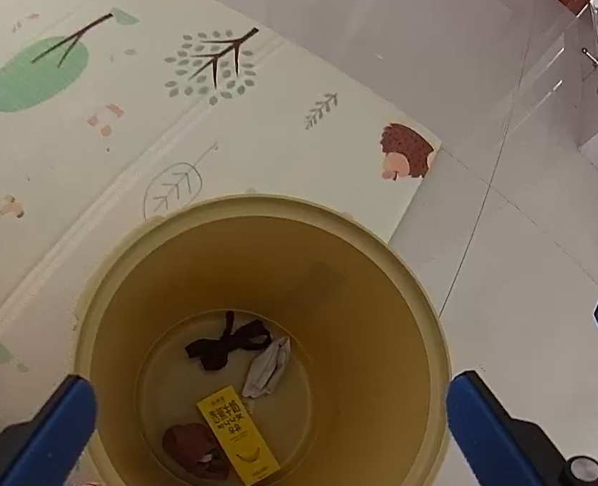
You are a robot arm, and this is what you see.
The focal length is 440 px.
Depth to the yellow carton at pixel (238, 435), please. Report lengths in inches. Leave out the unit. 18.5
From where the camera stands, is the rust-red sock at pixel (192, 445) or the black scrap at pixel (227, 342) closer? rust-red sock
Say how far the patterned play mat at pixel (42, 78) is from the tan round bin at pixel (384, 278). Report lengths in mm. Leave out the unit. 673
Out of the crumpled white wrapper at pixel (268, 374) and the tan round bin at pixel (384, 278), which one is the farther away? crumpled white wrapper
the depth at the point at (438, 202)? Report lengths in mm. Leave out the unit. 774
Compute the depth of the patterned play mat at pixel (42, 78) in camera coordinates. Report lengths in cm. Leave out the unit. 64.0
